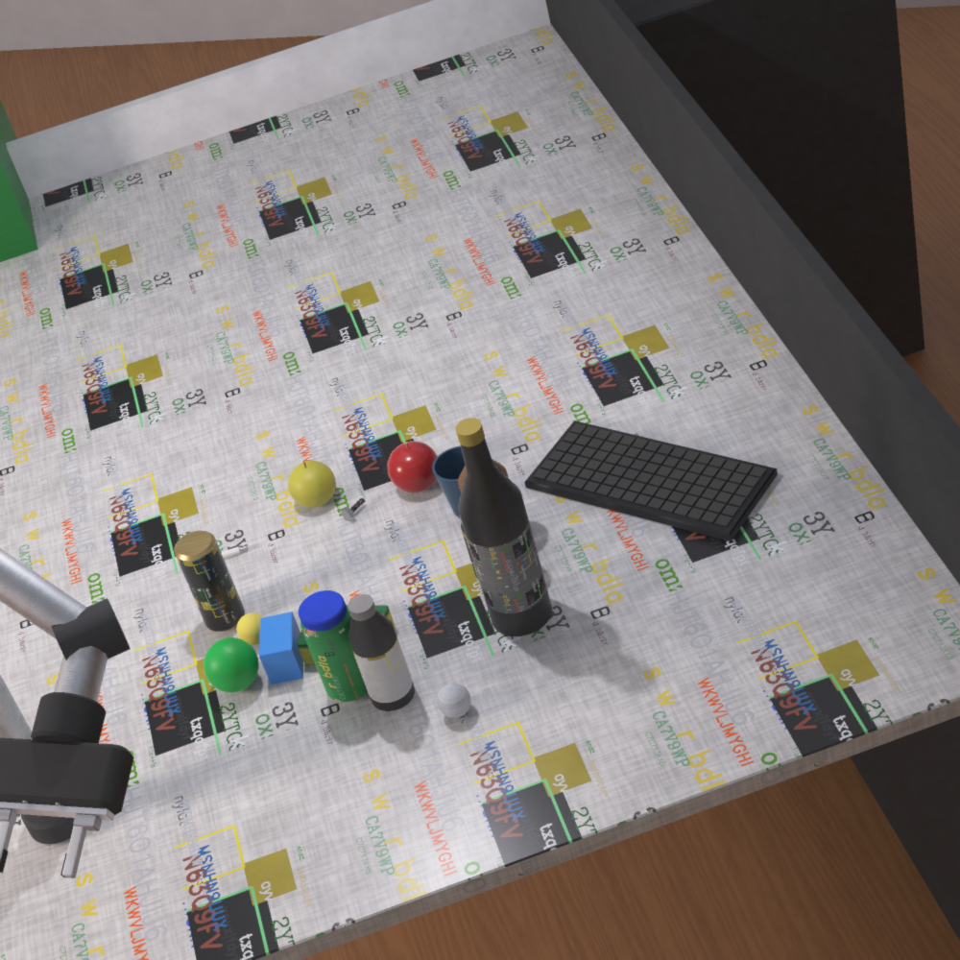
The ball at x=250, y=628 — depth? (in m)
2.41 m.
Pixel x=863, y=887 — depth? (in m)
2.96 m.
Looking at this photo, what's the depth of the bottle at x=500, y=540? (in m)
2.24 m.
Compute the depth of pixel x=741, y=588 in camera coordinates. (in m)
2.33 m.
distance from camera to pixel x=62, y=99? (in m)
5.52 m.
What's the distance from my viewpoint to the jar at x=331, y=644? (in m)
2.25 m.
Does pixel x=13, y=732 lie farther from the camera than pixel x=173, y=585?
No.
